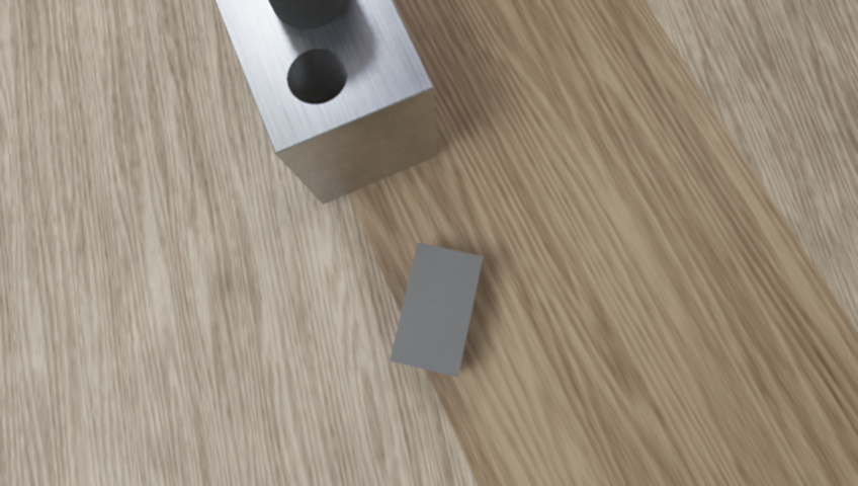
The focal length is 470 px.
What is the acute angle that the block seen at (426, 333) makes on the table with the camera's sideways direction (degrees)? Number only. 77
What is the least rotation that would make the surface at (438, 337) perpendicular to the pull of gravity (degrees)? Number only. 0
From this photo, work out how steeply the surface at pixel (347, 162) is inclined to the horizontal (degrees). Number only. 90
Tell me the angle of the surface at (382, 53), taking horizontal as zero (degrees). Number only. 0
